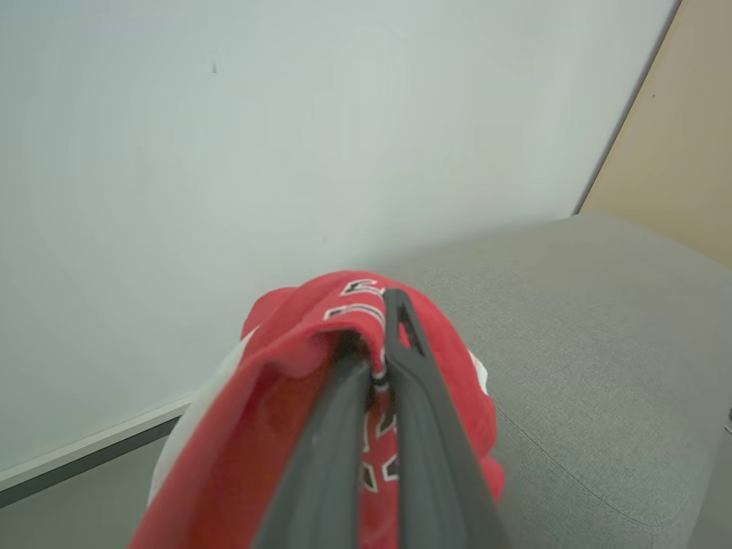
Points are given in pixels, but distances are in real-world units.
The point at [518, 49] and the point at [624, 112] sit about 75.5 centimeters from each other.
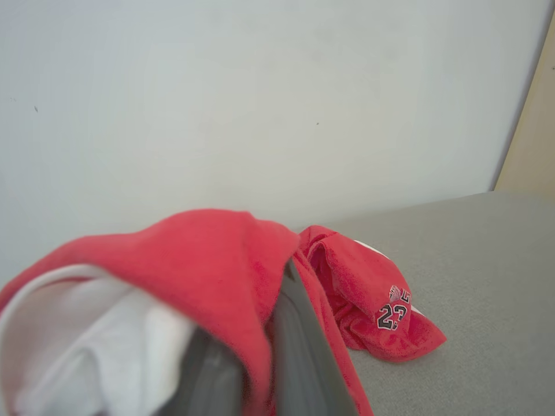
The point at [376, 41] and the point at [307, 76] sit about 18.3 centimeters from each other.
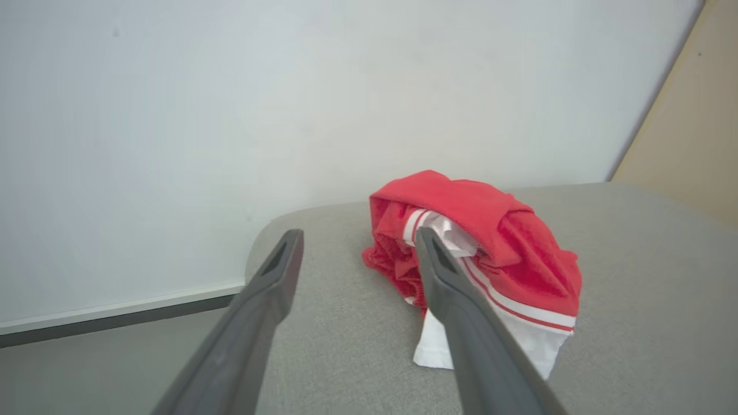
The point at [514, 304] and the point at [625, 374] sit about 16.2 centimeters from each other.
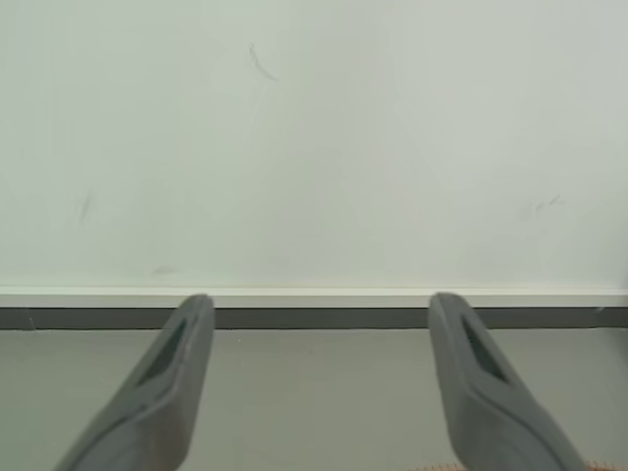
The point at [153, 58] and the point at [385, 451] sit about 47.9 centimeters from each other.
